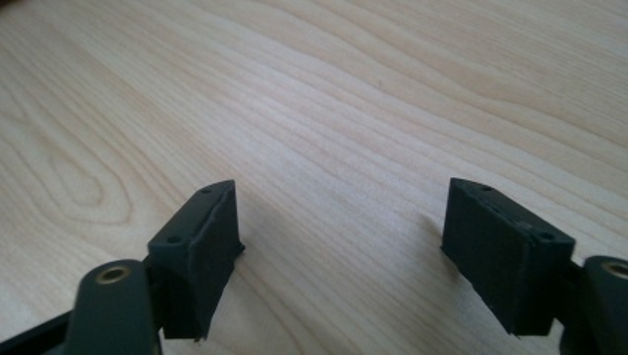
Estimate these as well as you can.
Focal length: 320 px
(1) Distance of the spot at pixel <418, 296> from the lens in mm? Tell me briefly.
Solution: The camera is 99 mm from the spot at pixel <418, 296>.
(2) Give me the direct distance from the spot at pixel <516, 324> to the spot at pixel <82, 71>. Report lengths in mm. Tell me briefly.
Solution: Approximately 180 mm.
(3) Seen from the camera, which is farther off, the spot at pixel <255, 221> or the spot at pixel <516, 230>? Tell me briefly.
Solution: It would be the spot at pixel <255, 221>.
